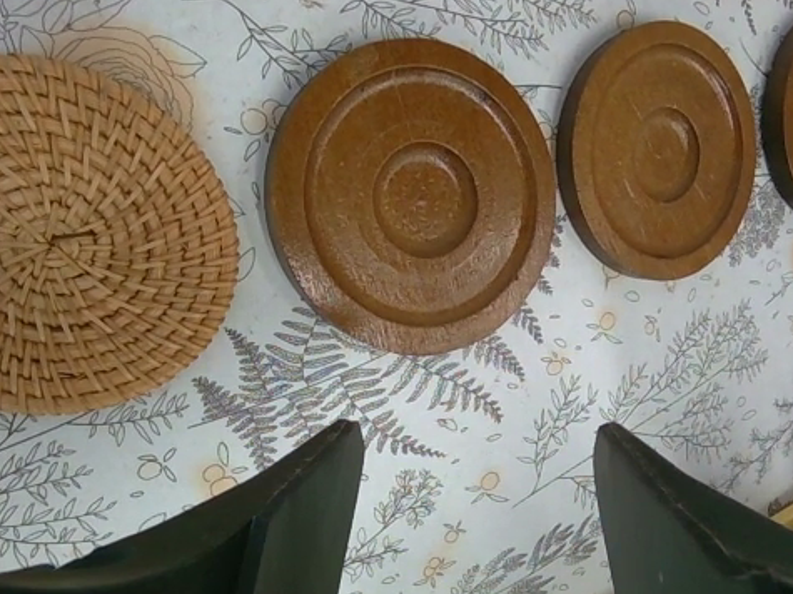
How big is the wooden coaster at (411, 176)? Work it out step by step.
True size: about 10.6 cm
Edges: (410, 40), (410, 352)
Apparent size = 352 - 40 = 312 px
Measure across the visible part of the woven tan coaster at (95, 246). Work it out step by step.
True size: about 9.5 cm
Edges: (95, 72), (95, 407)
Apparent size = 407 - 72 = 335 px
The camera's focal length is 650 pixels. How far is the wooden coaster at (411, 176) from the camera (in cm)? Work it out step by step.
Distance = focal length * true size / apparent size = 650 * 10.6 / 312 = 22.1 cm
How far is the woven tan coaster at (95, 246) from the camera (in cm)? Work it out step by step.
Distance = focal length * true size / apparent size = 650 * 9.5 / 335 = 18.4 cm
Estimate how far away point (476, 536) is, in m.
0.275
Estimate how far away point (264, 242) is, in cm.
21.4
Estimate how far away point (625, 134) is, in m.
0.270
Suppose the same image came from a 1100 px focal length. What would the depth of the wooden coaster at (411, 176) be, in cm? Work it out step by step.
Distance = focal length * true size / apparent size = 1100 * 10.6 / 312 = 37.4 cm
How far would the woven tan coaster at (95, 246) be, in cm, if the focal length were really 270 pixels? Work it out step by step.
Distance = focal length * true size / apparent size = 270 * 9.5 / 335 = 7.7 cm
